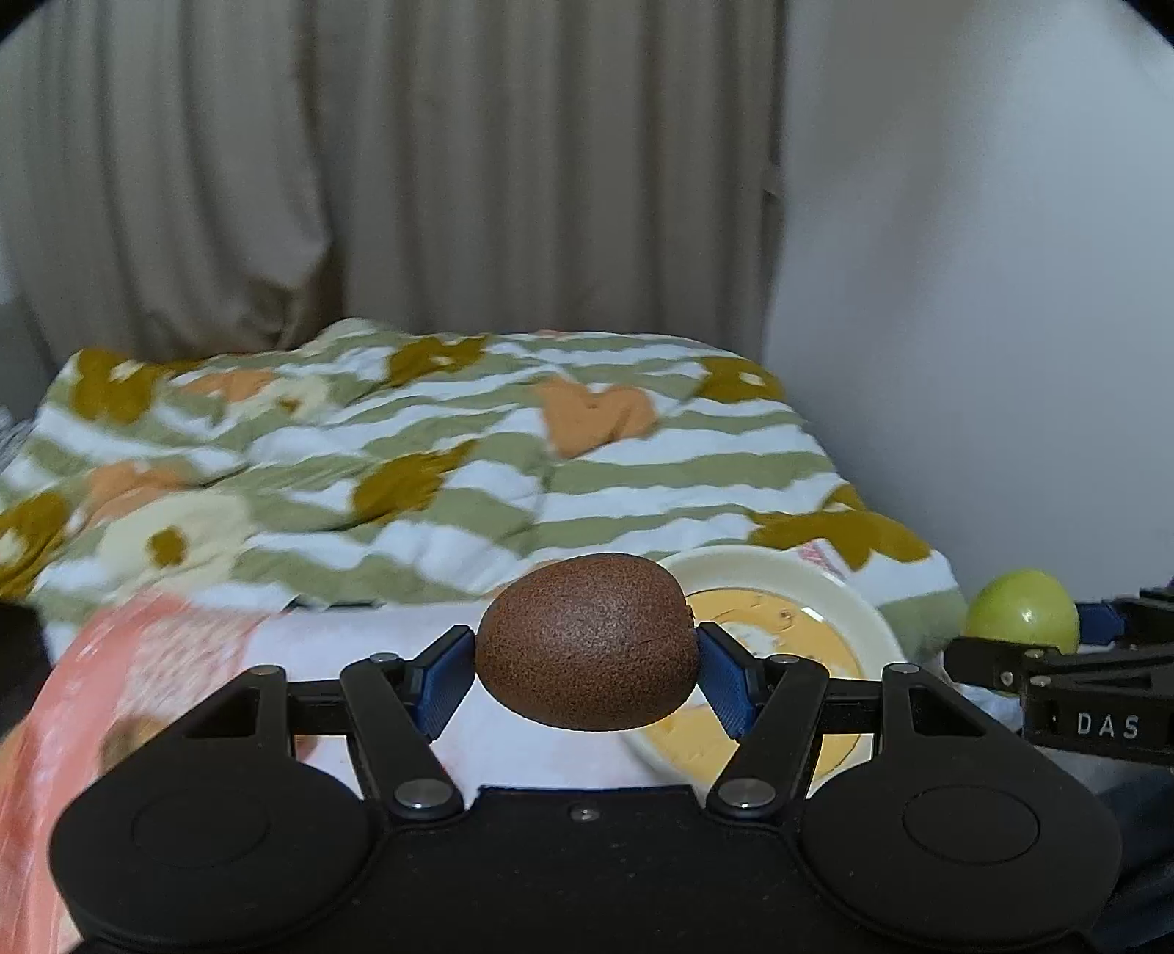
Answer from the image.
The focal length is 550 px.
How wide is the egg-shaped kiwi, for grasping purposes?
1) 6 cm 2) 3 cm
1
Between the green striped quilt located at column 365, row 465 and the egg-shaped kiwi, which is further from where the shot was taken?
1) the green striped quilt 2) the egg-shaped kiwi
1
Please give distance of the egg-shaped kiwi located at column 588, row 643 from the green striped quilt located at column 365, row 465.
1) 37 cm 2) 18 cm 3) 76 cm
3
